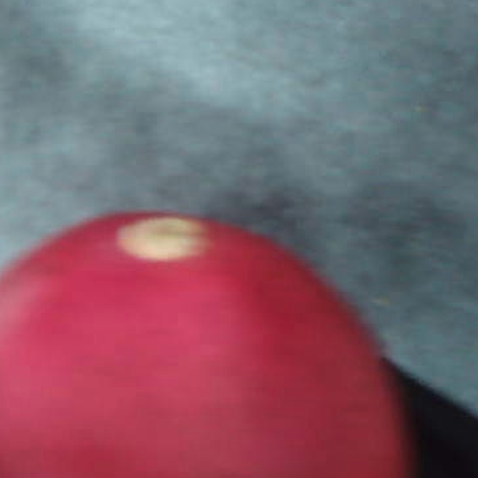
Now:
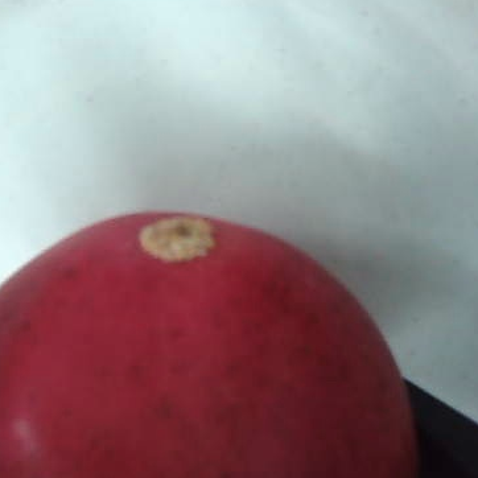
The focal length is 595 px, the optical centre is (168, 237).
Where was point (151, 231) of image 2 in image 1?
moved
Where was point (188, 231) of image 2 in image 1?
moved
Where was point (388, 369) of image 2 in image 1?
on the gripper
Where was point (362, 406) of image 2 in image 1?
on the gripper
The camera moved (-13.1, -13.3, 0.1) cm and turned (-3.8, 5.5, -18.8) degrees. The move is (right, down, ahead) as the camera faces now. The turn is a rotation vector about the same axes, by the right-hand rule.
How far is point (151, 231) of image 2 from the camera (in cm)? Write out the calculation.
Match in image 1: it moved, so can't triangulate
Estimated depth ≈ 8.6 cm
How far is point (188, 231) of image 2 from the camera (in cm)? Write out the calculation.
Match in image 1: it moved, so can't triangulate
Estimated depth ≈ 8.5 cm
